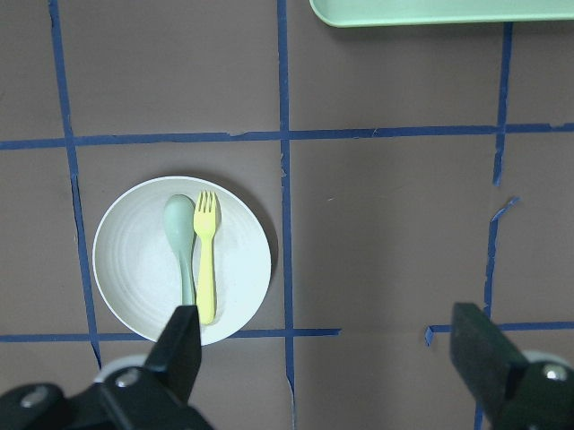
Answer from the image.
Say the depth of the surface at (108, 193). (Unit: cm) The surface at (108, 193) sits about 47.9 centimetres away.
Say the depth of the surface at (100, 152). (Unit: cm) The surface at (100, 152) sits about 46.9 centimetres away.
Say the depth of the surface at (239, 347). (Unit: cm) The surface at (239, 347) sits about 51.4 centimetres away.
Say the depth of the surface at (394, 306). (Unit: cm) The surface at (394, 306) sits about 50.3 centimetres away.
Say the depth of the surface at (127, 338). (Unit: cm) The surface at (127, 338) sits about 51.3 centimetres away.
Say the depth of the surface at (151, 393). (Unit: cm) The surface at (151, 393) sits about 9.4 centimetres away.
